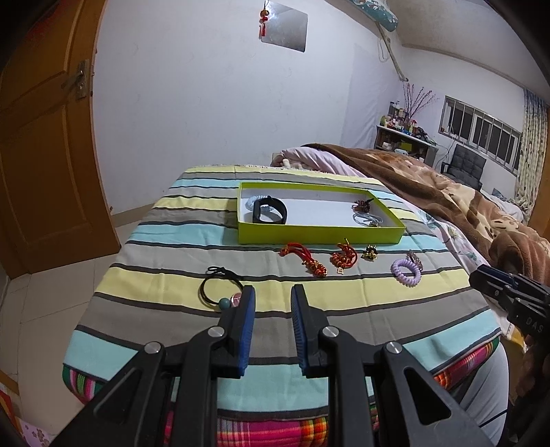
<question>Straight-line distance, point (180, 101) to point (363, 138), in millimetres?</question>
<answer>1920</answer>
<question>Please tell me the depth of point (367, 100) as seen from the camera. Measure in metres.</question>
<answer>1.746</answer>
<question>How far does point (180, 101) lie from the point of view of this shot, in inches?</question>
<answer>39.2</answer>
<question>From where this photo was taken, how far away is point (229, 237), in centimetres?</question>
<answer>29.6</answer>
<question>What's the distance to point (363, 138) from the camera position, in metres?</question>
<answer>2.034</answer>
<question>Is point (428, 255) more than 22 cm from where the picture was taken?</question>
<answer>yes</answer>
